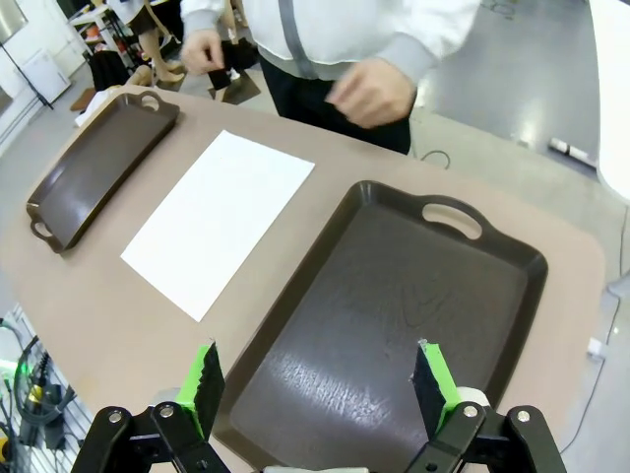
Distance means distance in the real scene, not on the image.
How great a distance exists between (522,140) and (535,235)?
1528mm

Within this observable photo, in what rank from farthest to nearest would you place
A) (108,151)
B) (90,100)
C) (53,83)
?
1. (53,83)
2. (90,100)
3. (108,151)

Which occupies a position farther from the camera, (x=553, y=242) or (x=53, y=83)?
(x=53, y=83)

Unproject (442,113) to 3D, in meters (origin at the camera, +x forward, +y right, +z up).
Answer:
(1.779, 0.695, 0.729)

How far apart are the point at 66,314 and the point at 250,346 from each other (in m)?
0.383

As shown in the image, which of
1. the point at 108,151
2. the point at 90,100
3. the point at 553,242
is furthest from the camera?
the point at 90,100

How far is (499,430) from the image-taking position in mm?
92

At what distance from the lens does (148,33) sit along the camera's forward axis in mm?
1906

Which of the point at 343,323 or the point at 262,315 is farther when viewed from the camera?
the point at 262,315

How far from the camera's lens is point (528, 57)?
1.914m

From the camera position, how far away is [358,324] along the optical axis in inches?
16.48

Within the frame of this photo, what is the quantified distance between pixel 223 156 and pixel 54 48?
13.652 ft

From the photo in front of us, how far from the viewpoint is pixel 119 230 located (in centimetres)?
57.6

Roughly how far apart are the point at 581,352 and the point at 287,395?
14.73 inches

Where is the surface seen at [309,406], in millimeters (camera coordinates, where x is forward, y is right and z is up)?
(383, -8, -185)

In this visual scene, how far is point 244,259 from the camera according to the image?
0.496 m

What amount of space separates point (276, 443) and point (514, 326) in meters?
0.315

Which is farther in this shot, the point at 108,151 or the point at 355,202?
the point at 108,151

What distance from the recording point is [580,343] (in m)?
0.351

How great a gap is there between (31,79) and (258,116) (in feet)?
12.866

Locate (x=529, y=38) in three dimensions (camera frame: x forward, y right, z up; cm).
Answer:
(201.5, 161.9, 157.6)

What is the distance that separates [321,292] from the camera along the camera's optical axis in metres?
0.447

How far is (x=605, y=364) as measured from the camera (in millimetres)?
1059
